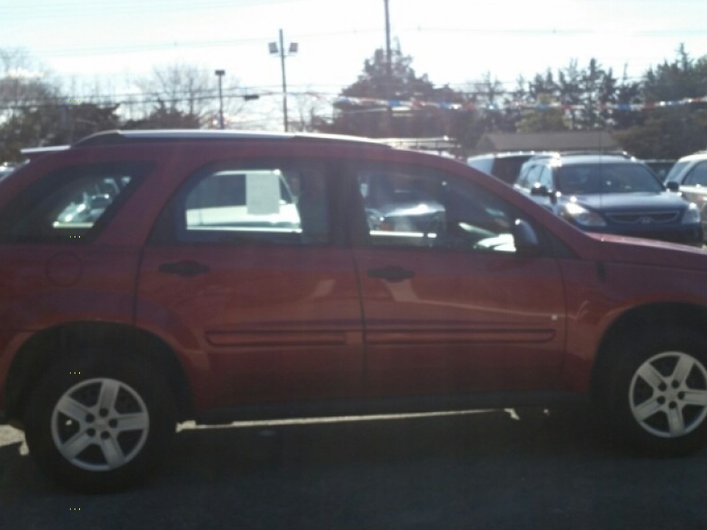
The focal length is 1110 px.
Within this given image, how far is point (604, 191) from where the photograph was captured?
15.8 m

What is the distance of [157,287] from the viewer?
18.1ft

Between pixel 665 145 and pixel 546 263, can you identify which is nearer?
pixel 546 263

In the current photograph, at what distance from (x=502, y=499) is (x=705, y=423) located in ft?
4.34

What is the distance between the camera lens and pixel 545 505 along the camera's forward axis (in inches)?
208

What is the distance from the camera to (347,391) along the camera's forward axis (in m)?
5.75

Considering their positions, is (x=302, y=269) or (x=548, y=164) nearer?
(x=302, y=269)

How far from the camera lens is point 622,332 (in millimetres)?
5972

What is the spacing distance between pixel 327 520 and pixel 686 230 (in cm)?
1071

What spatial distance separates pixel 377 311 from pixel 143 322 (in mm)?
1180

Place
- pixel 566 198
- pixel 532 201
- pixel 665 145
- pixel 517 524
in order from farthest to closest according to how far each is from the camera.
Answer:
pixel 665 145
pixel 566 198
pixel 532 201
pixel 517 524

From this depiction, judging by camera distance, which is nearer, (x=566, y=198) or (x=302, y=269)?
(x=302, y=269)

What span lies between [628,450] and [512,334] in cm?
95

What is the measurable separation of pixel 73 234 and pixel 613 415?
9.77ft

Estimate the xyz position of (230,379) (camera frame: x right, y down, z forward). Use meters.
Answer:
(-0.62, 0.58, 5.62)

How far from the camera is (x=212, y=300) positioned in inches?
219

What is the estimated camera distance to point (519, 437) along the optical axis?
6.56 m

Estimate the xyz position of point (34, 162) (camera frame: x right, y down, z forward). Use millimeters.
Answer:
(-1661, -532, 5774)

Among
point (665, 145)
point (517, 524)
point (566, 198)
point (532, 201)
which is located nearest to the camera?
point (517, 524)

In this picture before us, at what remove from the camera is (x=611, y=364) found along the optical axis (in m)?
5.93

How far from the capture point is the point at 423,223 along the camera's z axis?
5973 mm

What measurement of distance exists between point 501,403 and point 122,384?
1.97m

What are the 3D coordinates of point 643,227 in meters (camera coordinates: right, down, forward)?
(3.82, -0.50, 14.62)
